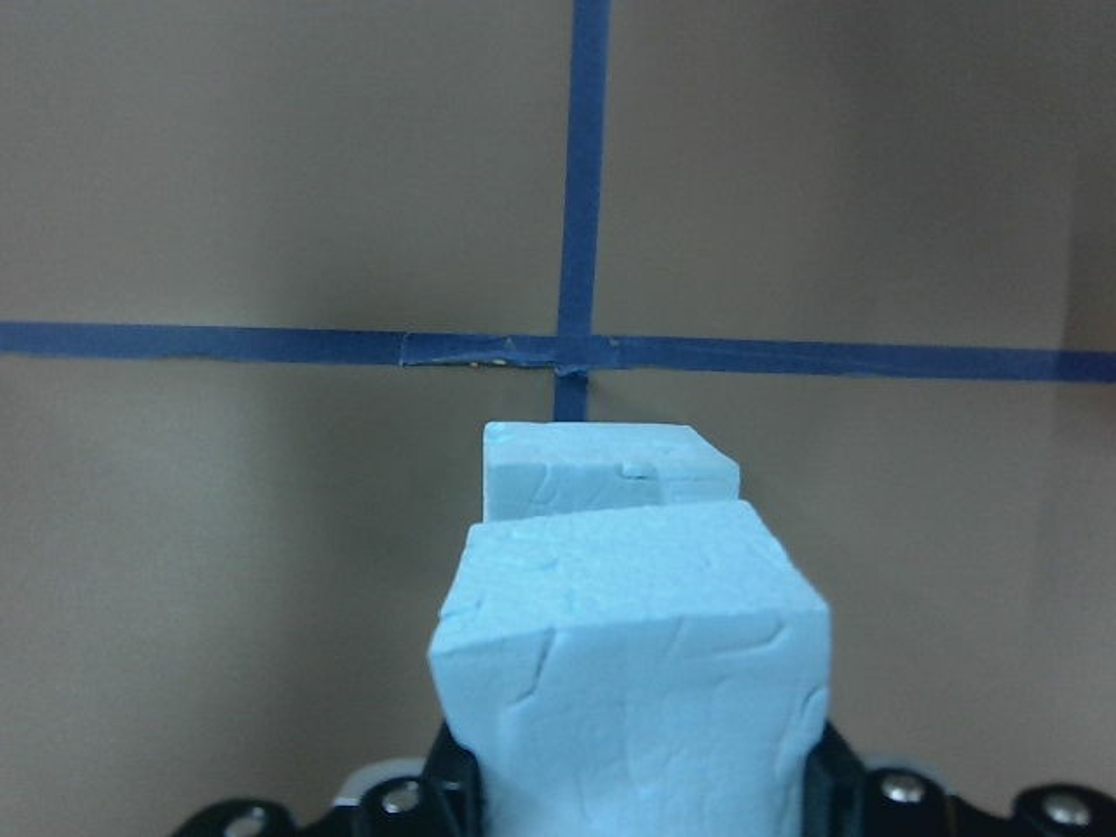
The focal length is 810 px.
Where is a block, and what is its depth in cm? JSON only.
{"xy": [579, 466], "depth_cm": 19.0}
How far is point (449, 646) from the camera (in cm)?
11.7
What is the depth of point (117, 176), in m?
0.224
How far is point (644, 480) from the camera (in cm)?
19.4
